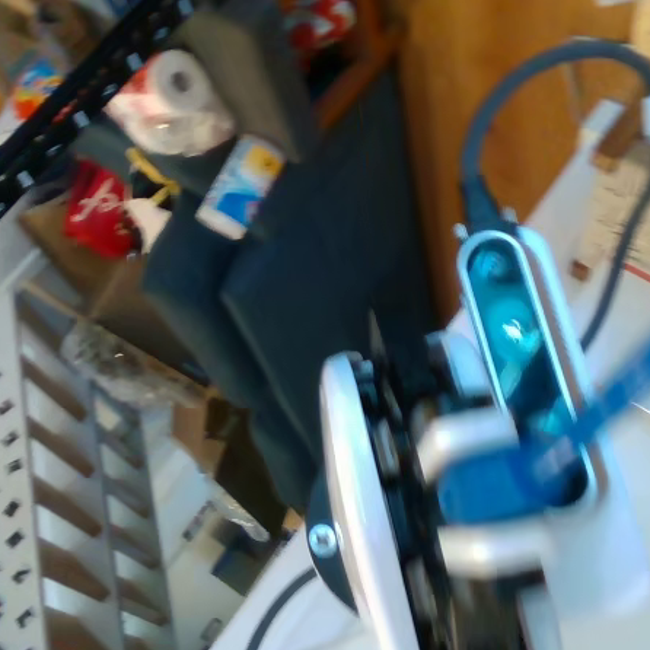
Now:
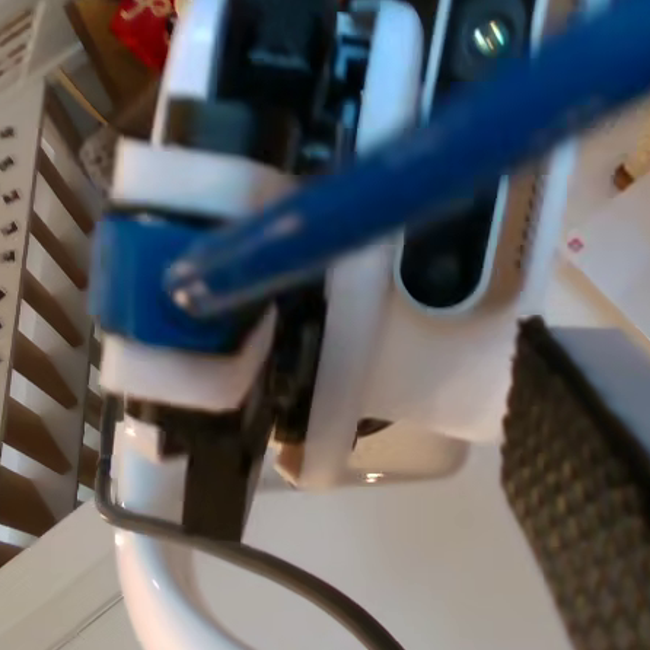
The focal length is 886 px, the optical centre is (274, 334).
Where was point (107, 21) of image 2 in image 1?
[59, 225]
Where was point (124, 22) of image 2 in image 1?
[76, 224]
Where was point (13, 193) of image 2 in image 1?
[6, 403]
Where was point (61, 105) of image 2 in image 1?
[32, 309]
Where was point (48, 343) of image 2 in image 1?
[69, 539]
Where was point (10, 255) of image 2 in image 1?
[16, 464]
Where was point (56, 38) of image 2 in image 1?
[14, 250]
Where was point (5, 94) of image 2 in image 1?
out of view
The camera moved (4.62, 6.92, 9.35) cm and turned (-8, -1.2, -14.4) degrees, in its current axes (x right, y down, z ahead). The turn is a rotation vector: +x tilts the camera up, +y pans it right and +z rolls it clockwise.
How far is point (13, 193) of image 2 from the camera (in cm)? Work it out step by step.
In image 1: (6, 403)
Lens distortion: small
Without the rotation = (6, 403) rotated by (8, 1.2, 14.4) degrees = (32, 214)
Shift in y = 214 − 193 = 21 px
Pixels from centre = 214 − 334 = -120 px
Depth = (focal length × move down − pixels from centre × move ahead) / shift = (886 × 6.92 − (-120) × 9.35) / 21 = (6131.12 − (-1122)) / 21 = 7253.12 / 21 = 345.4 cm
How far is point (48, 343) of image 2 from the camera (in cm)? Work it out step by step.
In image 1: (69, 539)
Lens distortion: small
Without the rotation = (69, 539) rotated by (8, 1.2, 14.4) degrees = (64, 359)
Shift in x = 64 − 48 = 16 px
Pixels from centre = 64 − 274 = -210 px
Depth = (focal length × move right − pixels from centre × move ahead) / shift = (886 × 4.62 − (-210) × 9.35) / 16 = (4093.32 − (-1963.5)) / 16 = 6056.82 / 16 = 378.6 cm
